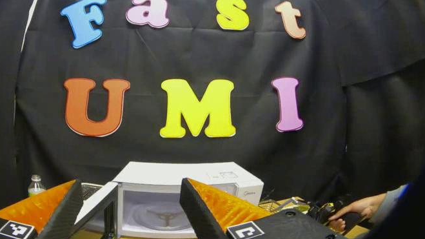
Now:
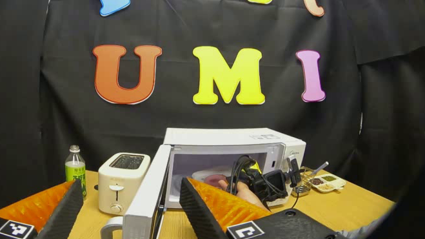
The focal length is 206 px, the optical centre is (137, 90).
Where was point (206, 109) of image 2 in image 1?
[173, 142]
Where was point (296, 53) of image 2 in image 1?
[272, 82]
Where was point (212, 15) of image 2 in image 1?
[183, 46]
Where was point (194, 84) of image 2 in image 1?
[161, 117]
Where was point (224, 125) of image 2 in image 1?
[189, 159]
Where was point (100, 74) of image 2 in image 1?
[71, 107]
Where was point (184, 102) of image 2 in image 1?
[151, 135]
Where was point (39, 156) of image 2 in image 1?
[15, 181]
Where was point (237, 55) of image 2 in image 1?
[207, 87]
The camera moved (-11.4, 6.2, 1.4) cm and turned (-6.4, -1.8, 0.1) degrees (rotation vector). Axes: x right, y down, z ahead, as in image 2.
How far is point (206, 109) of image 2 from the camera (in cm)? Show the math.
Match in image 1: (173, 142)
Lens distortion: too large to triangulate
Depth by eye ≈ 82.3 cm
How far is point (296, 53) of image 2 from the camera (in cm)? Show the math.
Match in image 1: (272, 82)
Lens distortion: too large to triangulate
Depth by eye ≈ 75.7 cm
